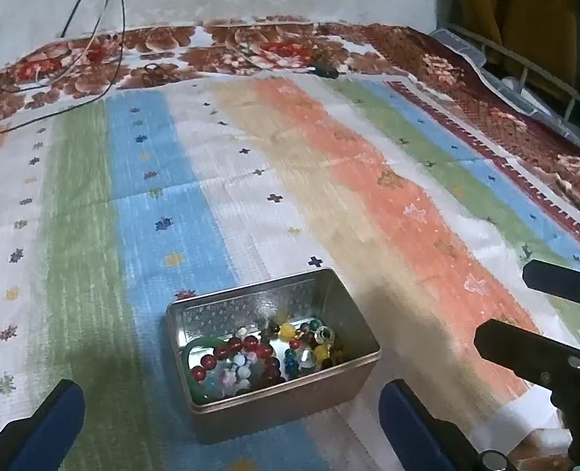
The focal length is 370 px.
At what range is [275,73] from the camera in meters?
0.861

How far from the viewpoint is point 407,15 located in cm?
119.7

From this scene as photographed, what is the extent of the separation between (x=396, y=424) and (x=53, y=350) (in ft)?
1.002

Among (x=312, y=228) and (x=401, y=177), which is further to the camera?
(x=401, y=177)

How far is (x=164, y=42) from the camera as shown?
89.0cm

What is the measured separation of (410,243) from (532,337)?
33.9 cm

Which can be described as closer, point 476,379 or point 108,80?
point 476,379

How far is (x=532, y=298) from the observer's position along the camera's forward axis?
1.343ft

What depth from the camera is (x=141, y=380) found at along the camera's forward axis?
0.268 meters

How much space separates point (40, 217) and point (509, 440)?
1.937 feet

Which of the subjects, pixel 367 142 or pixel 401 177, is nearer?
pixel 401 177

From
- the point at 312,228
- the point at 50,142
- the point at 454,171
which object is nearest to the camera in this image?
the point at 312,228

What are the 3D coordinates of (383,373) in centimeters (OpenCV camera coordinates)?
(8.7, 11.9, 30.3)

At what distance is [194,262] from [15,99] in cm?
73.2

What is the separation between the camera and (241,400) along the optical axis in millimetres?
212

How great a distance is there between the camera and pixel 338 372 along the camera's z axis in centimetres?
23.8

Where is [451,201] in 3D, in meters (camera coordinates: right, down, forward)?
(0.262, -0.060, 0.548)

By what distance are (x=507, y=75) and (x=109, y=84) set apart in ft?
4.202

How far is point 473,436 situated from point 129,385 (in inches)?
11.75

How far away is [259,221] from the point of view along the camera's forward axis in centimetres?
44.0

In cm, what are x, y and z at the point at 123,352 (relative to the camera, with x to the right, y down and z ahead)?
(-14.4, 10.1, 28.4)

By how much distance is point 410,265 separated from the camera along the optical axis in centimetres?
42.3

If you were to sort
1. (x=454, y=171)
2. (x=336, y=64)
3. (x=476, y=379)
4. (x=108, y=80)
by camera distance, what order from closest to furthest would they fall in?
(x=476, y=379) → (x=454, y=171) → (x=108, y=80) → (x=336, y=64)
